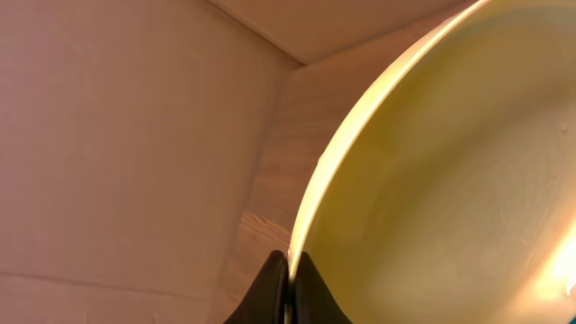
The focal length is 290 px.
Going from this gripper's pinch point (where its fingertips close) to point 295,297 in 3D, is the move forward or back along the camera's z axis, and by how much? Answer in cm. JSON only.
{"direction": "back", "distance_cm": 2.8}

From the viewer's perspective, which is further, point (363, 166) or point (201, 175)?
point (201, 175)

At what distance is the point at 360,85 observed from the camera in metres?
0.514

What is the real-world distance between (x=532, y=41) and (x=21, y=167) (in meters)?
0.678

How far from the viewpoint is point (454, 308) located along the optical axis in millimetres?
139

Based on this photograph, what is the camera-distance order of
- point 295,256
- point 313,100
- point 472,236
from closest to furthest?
point 295,256
point 472,236
point 313,100

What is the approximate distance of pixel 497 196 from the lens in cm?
12.5

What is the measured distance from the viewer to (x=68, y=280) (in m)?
0.540

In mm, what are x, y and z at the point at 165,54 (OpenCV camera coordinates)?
(-264, -231, 617)

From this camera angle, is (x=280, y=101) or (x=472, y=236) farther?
(x=280, y=101)

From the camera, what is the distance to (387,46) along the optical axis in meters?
0.491

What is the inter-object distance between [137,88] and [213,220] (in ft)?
1.073

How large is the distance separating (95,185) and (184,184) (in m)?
0.165

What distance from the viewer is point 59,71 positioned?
52.3cm

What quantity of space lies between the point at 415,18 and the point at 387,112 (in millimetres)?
447

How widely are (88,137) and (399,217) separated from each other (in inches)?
24.11

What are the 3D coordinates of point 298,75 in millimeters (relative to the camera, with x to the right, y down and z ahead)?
(22, -220, 732)

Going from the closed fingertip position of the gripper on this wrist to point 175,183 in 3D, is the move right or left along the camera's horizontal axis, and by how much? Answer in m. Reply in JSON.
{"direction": "left", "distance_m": 0.248}

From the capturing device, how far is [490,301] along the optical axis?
5.80 inches

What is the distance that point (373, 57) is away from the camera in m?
0.513

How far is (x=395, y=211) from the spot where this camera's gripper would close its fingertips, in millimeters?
45

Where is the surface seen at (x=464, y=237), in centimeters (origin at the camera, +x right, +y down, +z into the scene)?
(7.7, 3.2, 12.7)

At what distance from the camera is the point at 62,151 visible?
529 mm

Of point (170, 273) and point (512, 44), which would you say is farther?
point (170, 273)

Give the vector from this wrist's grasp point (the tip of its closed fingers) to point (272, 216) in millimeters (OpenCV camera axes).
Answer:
(-34, 76, 509)

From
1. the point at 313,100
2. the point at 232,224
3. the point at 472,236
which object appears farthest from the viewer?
the point at 232,224

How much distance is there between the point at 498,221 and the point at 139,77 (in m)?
0.642
